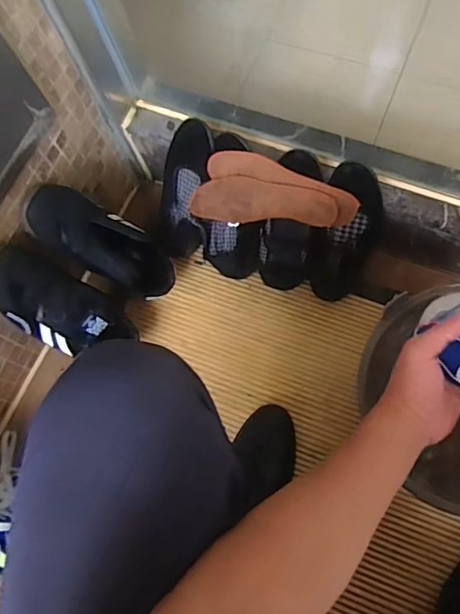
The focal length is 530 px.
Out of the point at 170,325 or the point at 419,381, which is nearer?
the point at 419,381

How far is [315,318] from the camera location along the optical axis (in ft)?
2.91

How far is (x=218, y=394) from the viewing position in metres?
0.87

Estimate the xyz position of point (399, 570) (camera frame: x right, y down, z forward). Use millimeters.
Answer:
(241, 367, 752)

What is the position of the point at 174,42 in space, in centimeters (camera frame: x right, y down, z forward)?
(-11.2, -55.7, 110.4)

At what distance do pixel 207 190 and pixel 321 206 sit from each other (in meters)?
0.19

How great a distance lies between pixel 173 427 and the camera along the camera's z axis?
0.43 meters

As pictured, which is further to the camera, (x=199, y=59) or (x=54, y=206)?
(x=199, y=59)

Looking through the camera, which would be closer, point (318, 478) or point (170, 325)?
point (318, 478)

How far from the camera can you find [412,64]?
1056 mm

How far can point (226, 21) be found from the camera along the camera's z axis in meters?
1.16

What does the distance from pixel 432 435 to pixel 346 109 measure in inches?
29.01

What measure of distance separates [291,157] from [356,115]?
304 millimetres

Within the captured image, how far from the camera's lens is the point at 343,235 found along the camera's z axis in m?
0.82

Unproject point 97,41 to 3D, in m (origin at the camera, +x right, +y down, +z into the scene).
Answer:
(-0.189, -0.387, 0.779)

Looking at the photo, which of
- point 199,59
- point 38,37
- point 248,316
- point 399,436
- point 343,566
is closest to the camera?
point 343,566

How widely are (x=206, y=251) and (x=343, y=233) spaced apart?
0.24m

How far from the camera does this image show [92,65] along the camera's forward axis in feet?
2.63

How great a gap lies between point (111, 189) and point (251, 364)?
16.34 inches

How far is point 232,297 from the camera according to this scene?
3.079ft

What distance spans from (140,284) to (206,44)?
59.0 cm

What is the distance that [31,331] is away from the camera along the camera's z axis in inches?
32.45

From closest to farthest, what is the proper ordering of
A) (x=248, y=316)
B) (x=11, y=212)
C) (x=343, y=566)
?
(x=343, y=566)
(x=11, y=212)
(x=248, y=316)
